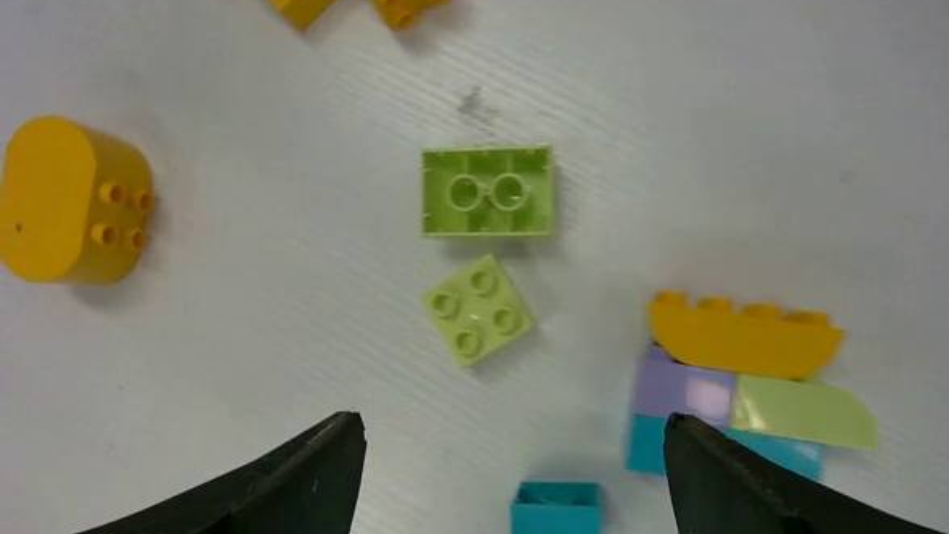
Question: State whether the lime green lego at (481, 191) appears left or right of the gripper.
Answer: From what I can see, left.

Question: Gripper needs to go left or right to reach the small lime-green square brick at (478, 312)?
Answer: Left for the small lime-green square brick at (478, 312).

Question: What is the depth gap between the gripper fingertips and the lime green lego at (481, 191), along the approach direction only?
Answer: Around 10.3 cm forward.

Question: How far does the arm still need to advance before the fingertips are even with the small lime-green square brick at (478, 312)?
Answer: Around 7.5 cm forward.

